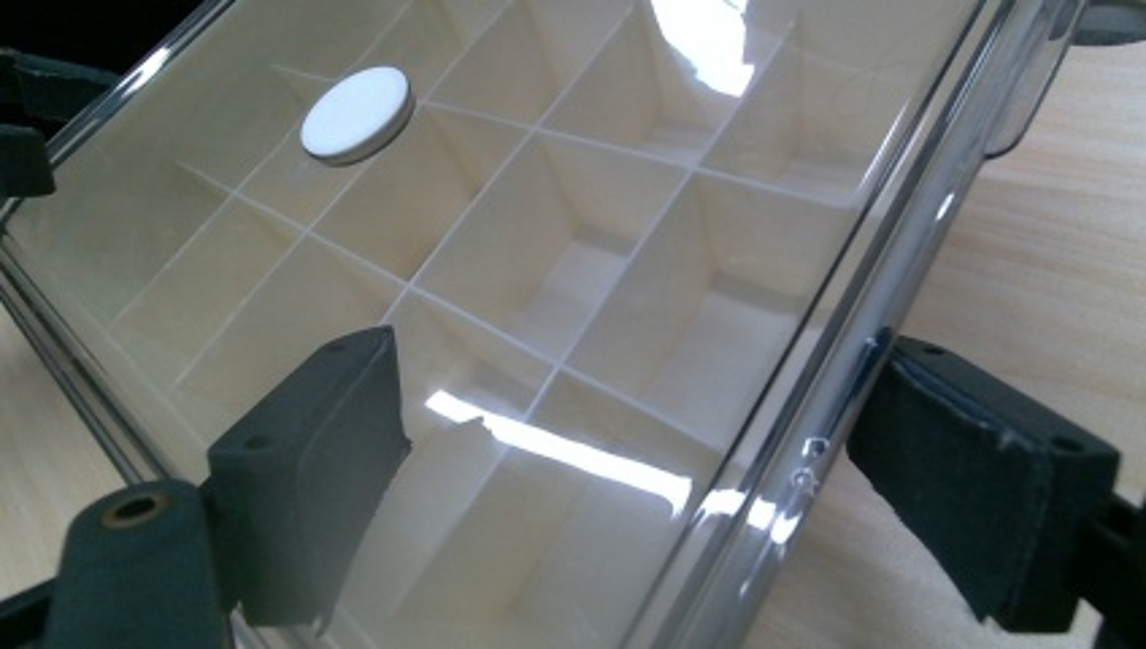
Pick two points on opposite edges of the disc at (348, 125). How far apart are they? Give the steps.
True size ≈ 3.3 cm
Opposite edges: (316, 158), (400, 74)
Size in pixels = √((400 - 316)² + (158 - 74)²) = 119 px
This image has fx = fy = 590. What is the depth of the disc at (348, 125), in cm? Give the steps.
Distance from the camera = focal length · true size / size in pixels = 590 · 3.3 / 119 = 16.4 cm
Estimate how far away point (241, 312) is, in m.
0.19
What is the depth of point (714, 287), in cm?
18.2
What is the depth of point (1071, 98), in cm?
17.9
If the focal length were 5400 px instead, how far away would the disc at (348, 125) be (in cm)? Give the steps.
Distance from the camera = focal length · true size / size in pixels = 5400 · 3.3 / 119 = 149.7 cm
